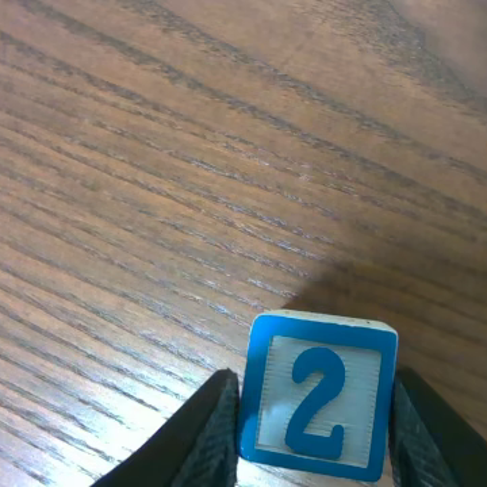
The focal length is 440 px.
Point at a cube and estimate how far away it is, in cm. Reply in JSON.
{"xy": [319, 356], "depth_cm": 8.4}
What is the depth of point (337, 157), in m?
0.122
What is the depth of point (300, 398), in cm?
8.4
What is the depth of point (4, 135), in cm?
13.2
